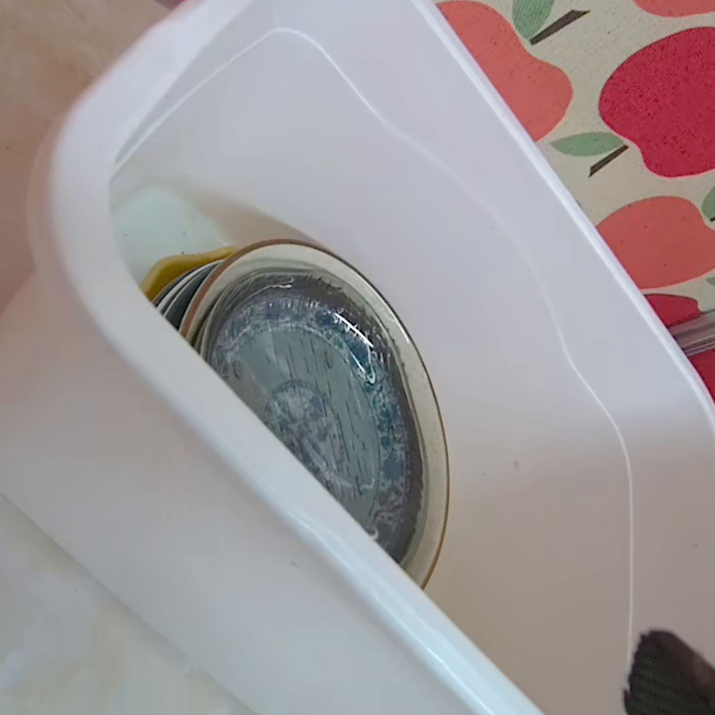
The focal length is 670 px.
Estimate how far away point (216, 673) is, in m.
0.292
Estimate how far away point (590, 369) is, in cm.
36.7
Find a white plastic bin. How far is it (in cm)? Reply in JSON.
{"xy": [297, 112], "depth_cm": 33.8}
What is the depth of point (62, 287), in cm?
13.7
